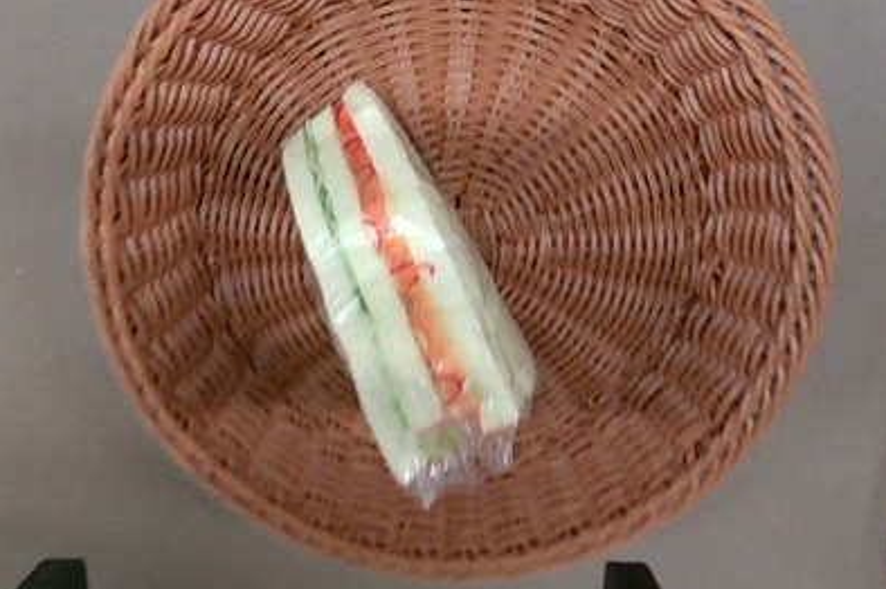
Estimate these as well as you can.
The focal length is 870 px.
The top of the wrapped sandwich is 12.9 centimeters above the table.
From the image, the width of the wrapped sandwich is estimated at 5.6 centimeters.
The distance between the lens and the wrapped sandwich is 29.0 centimeters.
